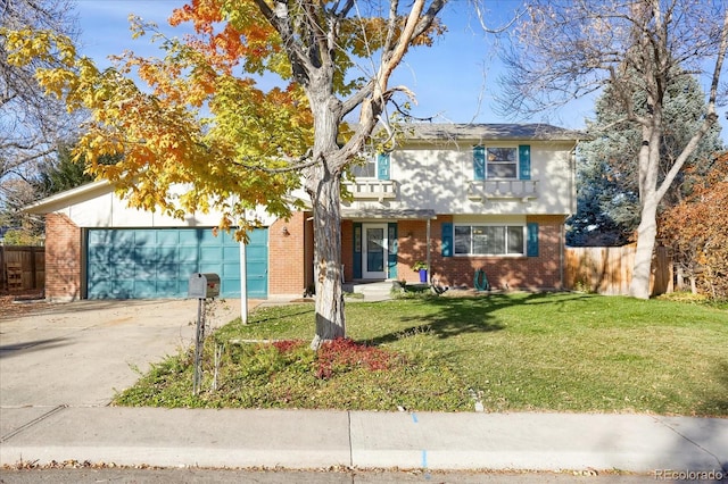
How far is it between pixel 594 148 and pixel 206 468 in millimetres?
26097

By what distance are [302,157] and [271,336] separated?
3530 mm

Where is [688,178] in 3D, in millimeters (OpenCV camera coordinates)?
(13602, -2644, 21250)

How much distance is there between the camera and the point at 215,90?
30.6 ft

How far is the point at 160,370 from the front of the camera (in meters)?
6.86

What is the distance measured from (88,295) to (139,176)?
489 inches

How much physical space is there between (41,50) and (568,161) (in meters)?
17.3

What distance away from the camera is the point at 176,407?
5613 mm

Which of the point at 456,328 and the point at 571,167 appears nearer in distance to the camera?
the point at 456,328

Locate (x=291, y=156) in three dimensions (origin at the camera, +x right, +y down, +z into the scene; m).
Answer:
(-1.32, -1.57, 9.29)

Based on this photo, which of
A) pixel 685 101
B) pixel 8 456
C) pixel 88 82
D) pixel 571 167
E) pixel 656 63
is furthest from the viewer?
pixel 685 101

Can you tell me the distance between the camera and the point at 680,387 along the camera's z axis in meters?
6.48

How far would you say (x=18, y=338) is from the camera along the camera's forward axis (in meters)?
10.1

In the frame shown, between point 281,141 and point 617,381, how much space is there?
21.6 feet

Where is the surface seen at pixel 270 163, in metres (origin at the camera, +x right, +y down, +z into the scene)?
(-1.58, -1.33, 8.53)

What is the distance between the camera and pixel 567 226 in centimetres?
2784

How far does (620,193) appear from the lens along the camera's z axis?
25.1 meters

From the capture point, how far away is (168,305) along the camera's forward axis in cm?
1521

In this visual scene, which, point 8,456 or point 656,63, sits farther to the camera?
point 656,63

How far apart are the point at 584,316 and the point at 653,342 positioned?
3103 mm

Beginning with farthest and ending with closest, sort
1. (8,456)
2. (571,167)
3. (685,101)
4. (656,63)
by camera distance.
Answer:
1. (685,101)
2. (571,167)
3. (656,63)
4. (8,456)

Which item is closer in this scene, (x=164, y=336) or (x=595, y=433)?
(x=595, y=433)

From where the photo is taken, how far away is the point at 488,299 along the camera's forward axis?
53.6 ft
